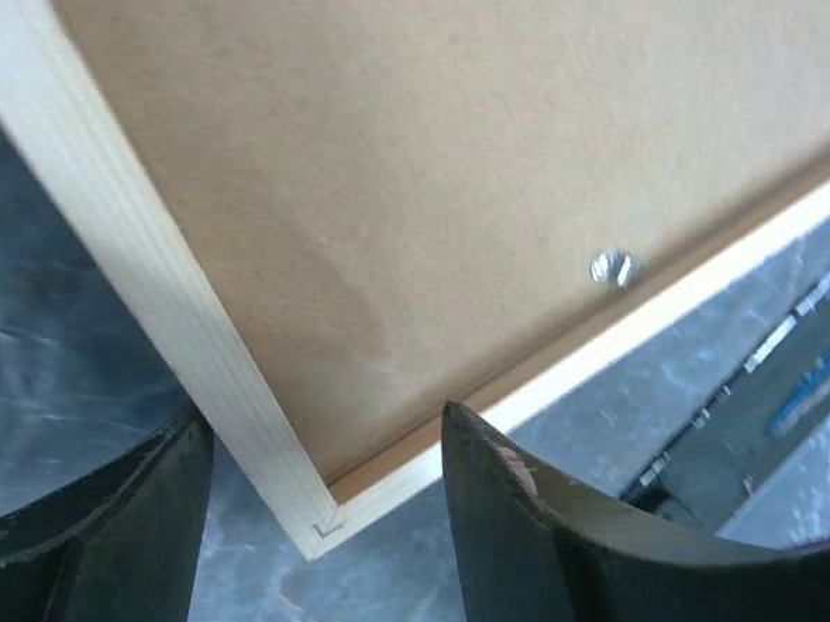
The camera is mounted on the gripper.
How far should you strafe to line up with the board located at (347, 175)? Right: 0.005 metres
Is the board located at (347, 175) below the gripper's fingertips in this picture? No
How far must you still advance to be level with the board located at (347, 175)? 0.028 metres
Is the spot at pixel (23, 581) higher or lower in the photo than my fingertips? Lower
